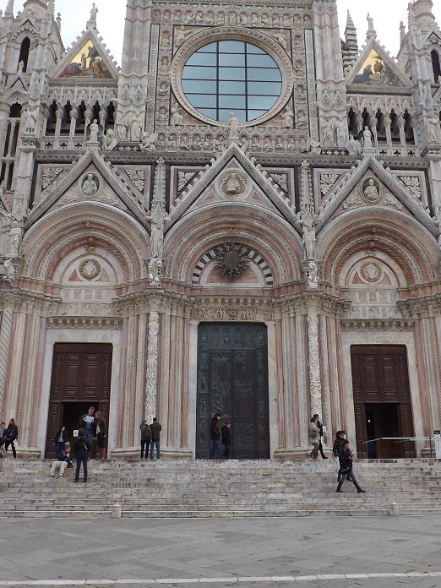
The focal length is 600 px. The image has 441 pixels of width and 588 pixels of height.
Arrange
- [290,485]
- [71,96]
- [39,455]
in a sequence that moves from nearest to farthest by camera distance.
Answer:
[290,485], [39,455], [71,96]

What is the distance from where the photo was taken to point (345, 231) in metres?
22.3

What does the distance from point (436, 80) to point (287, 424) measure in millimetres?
16129

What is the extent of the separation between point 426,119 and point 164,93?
10.8m

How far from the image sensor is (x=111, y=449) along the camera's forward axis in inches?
797

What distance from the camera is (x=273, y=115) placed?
81.5 feet

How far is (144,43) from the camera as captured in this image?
82.4ft

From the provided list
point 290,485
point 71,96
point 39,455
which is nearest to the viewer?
point 290,485

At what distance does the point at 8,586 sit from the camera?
630cm

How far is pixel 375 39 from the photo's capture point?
86.5 feet

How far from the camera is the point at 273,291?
21946mm

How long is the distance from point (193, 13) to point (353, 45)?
56.6 feet

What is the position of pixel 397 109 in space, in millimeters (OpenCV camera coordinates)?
(7403, -7720, 24799)

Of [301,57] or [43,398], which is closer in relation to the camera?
[43,398]

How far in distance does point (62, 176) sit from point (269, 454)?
12.6m

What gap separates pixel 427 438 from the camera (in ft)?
67.2

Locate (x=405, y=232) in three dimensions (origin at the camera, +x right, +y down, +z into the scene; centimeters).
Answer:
(688, -228, 2225)

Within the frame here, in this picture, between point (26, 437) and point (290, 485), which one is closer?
point (290, 485)

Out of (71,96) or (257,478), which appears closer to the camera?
(257,478)

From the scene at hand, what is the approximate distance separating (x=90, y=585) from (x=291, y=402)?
579 inches

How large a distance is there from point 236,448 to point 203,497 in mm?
7486

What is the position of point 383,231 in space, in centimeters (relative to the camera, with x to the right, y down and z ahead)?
(611, -237, 2255)

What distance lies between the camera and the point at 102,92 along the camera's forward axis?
80.6ft
